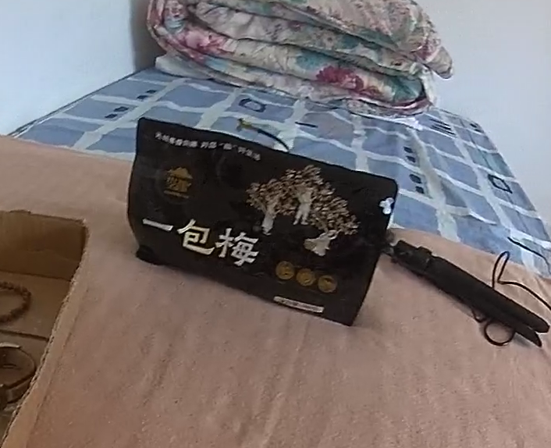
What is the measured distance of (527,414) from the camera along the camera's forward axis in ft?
1.309

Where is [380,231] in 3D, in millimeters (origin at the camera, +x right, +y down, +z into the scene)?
(91, 4, 410)

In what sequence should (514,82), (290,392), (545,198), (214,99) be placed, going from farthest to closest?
(545,198), (514,82), (214,99), (290,392)

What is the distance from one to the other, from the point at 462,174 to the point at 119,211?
30.02 inches

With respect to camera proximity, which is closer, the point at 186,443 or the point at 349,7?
the point at 186,443

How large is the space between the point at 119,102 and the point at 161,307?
26.58 inches

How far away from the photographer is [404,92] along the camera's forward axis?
1.159 m

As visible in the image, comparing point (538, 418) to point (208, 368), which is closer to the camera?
point (208, 368)

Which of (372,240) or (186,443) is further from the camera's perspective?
(372,240)

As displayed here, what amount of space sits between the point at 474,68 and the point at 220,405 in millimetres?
1553

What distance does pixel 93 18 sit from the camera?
945mm

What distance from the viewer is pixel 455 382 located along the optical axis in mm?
416

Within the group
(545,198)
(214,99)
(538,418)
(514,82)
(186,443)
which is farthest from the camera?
(545,198)

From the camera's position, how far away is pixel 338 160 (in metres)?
0.875

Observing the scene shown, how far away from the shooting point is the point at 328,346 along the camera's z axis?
1.370ft

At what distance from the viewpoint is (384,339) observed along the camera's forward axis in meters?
0.446

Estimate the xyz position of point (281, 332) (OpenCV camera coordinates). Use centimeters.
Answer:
(0.6, 9.5, 42.0)

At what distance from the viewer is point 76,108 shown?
88.9 cm

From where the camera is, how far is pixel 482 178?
3.387 feet

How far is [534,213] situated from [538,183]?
0.839 m

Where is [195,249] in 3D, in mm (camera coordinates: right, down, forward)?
(-75, 24, 446)

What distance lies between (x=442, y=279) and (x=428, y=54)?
726 millimetres

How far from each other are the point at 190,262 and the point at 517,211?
0.750 meters
